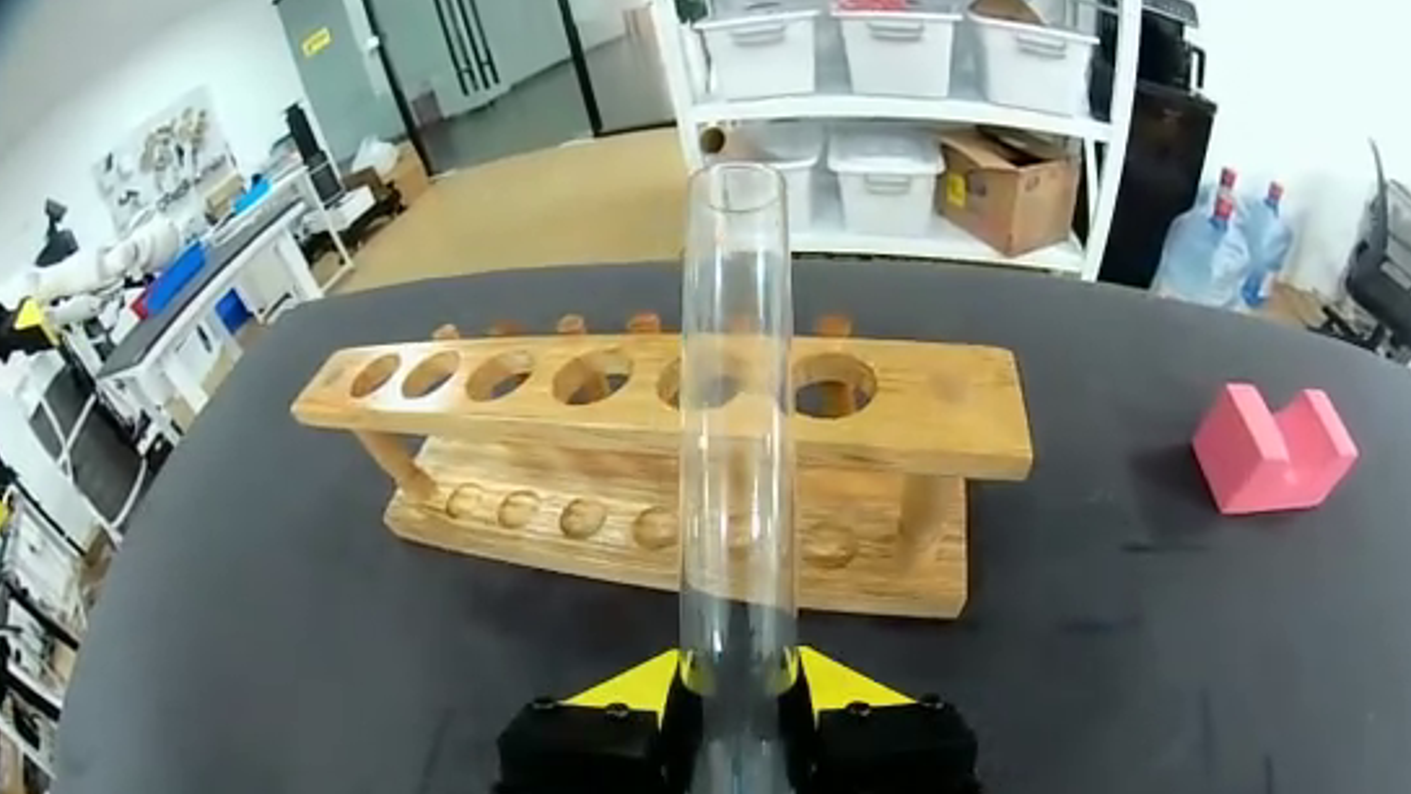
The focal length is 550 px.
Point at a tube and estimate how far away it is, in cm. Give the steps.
Location: (735, 281)
Opposite edges: (680, 608), (794, 608)
Apparent size = 794 - 680 = 114 px
Actual size ≈ 2.0 cm
Distance from the camera = focal length × actual size / apparent size = 550 × 2.0 / 114 = 9.6 cm
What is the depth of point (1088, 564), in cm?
17.2
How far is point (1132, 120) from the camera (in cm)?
103.7
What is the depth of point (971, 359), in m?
0.121
